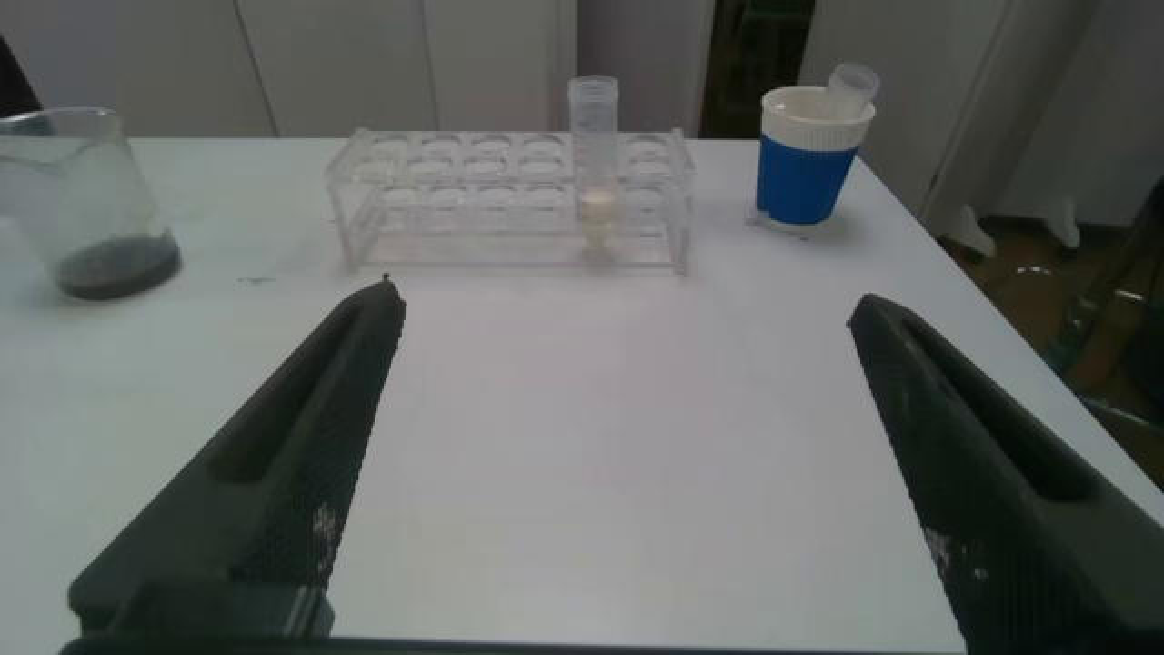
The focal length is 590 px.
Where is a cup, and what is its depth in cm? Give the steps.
Position in the image: (810, 144)
Endpoints: (781, 226), (823, 90)
Apparent size = sqrt((823 - 781)^2 + (226 - 90)^2) = 142 px
Real size: about 10.4 cm
Distance from the camera = focal length * real size / apparent size = 590 * 10.4 / 142 = 43.2 cm
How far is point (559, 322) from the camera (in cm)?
37.2
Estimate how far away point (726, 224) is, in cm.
46.9
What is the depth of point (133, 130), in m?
1.253
